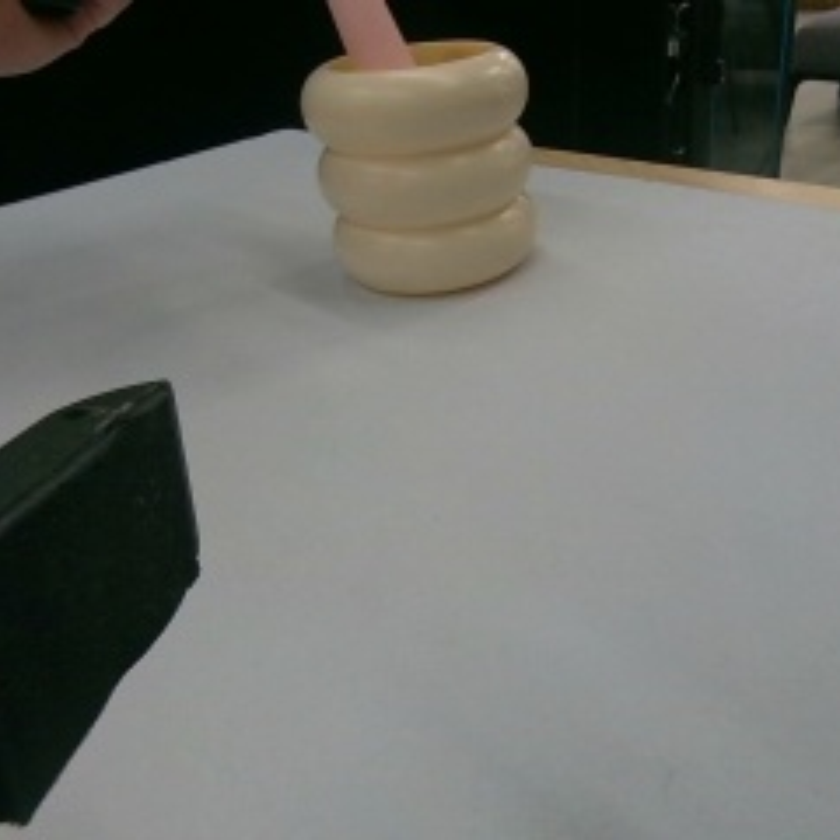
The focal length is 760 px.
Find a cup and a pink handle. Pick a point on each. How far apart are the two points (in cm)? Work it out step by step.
Cup: pixel (425, 162), depth ≈ 32.9 cm
Pink handle: pixel (376, 50), depth ≈ 34.0 cm
Offset in the image plane ≈ 5.9 cm
Depth offset = 34.0 − 32.9 = 1.1 cm
Total distance = √(offset in the image plane² + depth offset²) = √(5.9² + 1.1²) = 6.0 cm
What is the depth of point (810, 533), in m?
0.207
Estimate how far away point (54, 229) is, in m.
0.512
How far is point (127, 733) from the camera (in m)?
0.173
